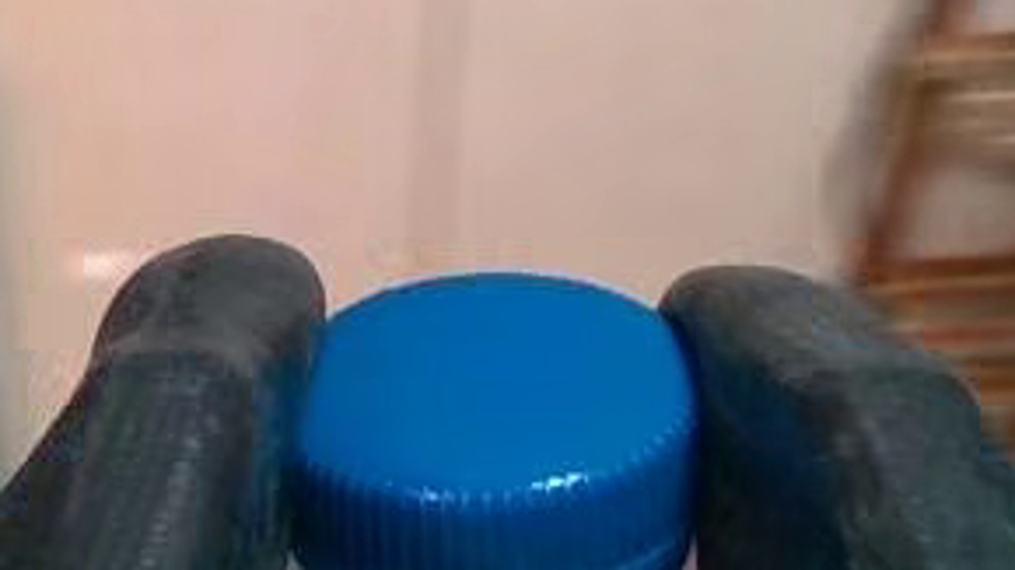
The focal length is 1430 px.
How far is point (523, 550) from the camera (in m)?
0.081
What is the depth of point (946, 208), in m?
0.886
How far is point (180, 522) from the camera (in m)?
0.065
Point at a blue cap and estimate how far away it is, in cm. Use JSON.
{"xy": [491, 480], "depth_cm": 8.2}
